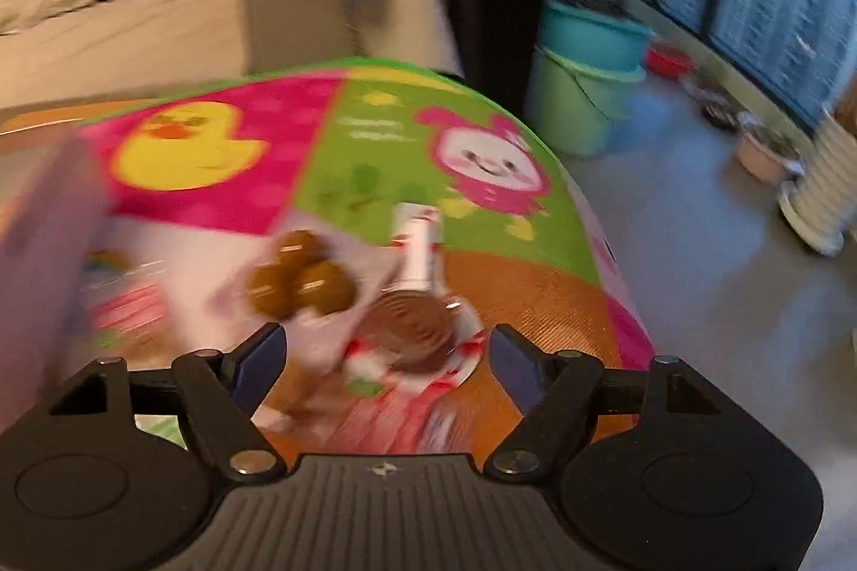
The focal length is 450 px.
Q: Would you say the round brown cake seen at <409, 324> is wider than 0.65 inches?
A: Yes
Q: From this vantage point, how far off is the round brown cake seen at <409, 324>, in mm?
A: About 185 millimetres.
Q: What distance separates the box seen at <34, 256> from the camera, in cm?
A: 16.6 centimetres.
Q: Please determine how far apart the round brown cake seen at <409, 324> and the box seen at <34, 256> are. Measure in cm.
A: It's about 18.2 centimetres.
